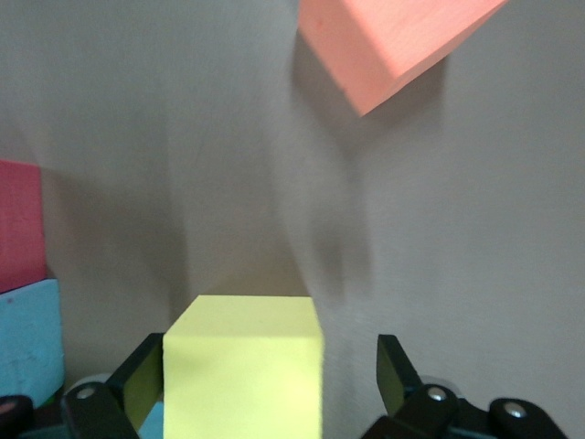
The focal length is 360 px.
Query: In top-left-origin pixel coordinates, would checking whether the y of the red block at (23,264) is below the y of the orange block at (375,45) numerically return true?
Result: no
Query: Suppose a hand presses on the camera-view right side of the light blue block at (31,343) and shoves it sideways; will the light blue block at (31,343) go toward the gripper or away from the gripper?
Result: away from the gripper
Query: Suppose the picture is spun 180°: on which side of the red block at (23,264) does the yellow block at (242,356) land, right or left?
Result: left
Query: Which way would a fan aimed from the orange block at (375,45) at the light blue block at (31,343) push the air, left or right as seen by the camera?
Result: left
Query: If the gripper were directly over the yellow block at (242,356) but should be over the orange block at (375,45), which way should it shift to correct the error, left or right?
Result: right
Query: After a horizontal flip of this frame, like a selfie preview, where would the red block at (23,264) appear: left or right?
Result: right
